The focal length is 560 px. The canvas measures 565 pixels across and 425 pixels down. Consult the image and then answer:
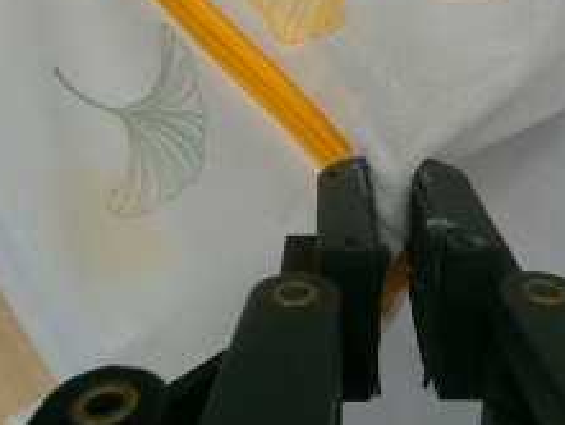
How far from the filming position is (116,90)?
0.197 meters

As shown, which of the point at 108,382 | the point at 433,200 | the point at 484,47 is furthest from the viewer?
the point at 484,47

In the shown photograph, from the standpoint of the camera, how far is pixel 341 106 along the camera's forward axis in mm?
136

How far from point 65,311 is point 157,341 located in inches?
1.38

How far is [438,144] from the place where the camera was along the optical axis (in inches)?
4.63

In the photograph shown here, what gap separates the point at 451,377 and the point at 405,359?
0.061 meters

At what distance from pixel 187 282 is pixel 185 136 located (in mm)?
46

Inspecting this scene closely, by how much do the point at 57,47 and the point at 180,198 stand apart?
0.266ft

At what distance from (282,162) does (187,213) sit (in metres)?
0.035

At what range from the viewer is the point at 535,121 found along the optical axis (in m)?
0.138

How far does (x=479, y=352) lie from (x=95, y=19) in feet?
0.596

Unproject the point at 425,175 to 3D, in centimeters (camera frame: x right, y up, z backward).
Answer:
(2.6, 0.7, -9.9)

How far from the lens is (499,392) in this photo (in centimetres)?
7.2

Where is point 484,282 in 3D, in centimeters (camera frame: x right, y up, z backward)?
(2.8, -1.0, -7.5)

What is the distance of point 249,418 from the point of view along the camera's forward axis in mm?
54

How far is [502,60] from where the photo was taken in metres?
0.126

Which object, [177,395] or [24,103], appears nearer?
[177,395]

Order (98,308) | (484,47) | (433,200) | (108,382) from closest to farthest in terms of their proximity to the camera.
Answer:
1. (108,382)
2. (433,200)
3. (484,47)
4. (98,308)

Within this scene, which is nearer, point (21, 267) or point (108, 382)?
point (108, 382)

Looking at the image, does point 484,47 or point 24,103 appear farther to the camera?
point 24,103

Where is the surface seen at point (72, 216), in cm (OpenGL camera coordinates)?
(-6.9, -0.1, -19.5)

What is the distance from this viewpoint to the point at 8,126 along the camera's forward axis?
217mm

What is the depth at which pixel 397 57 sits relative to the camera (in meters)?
0.139
